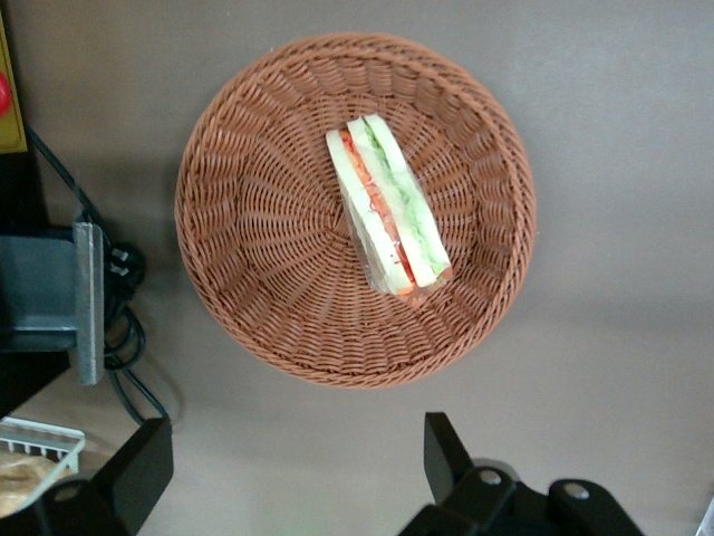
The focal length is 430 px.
**Question:** Please compute the straight-line distance between the sandwich at (x=387, y=207) and the basket at (x=257, y=235). A rough figure will do.
**Answer:** About 15 centimeters.

**Question:** Please compute the straight-line distance between the surface at (x=382, y=270) and the surface at (x=109, y=308). A rough figure will do.
**Answer:** About 28 centimeters.

**Question:** Please compute the straight-line distance between the surface at (x=180, y=242) and the surface at (x=357, y=28). A rough figure will do.
**Answer:** About 23 centimeters.

**Question:** Please compute the straight-line distance between the surface at (x=301, y=515) and the surface at (x=147, y=270). A rough figure will do.
**Answer:** About 35 centimeters.

**Question:** Where along the depth axis is the sandwich at (x=387, y=207), counting from the camera? A rough figure will do.
**Answer:** About 30 centimeters.

**Question:** How far into the scene is the basket at (x=257, y=235), counting from the camera? A rough figure will do.
**Answer:** About 40 centimeters.

